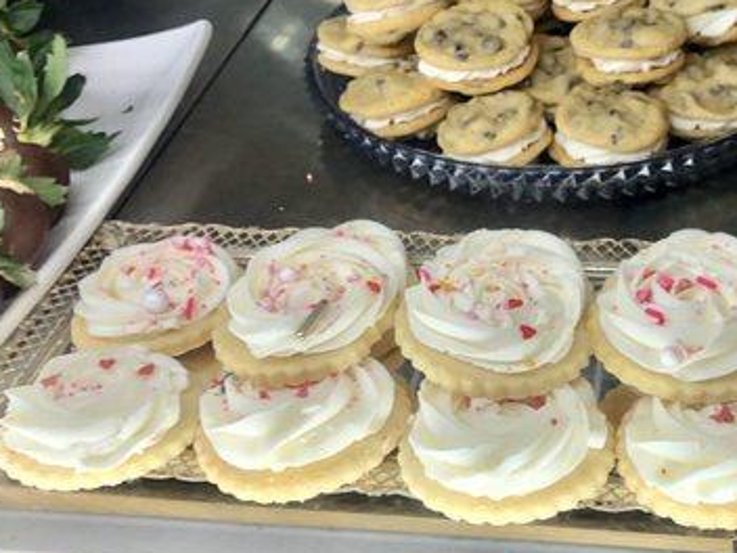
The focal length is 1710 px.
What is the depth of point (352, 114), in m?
0.785
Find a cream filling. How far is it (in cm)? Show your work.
Pixel: (472, 74)
Endpoints: (421, 74), (528, 55)
Apparent span = √((528 − 421)² + (74 − 55)²) = 109 px
Physical span ≈ 5.0 cm
Depth = focal length × physical span / apparent span = 1710 × 5.0 / 109 = 78.4 cm
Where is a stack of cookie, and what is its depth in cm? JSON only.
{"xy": [578, 78], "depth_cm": 80.1}
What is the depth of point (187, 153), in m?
0.824
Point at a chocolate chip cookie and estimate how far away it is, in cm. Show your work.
Pixel: (476, 47)
Endpoints: (419, 55), (532, 42)
Apparent span = √((532 − 419)² + (55 − 42)²) = 114 px
Physical span ≈ 5.2 cm
Depth = focal length × physical span / apparent span = 1710 × 5.2 / 114 = 78.0 cm
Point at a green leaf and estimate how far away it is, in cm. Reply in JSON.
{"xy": [11, 76], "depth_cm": 78.3}
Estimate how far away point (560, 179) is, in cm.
74.7
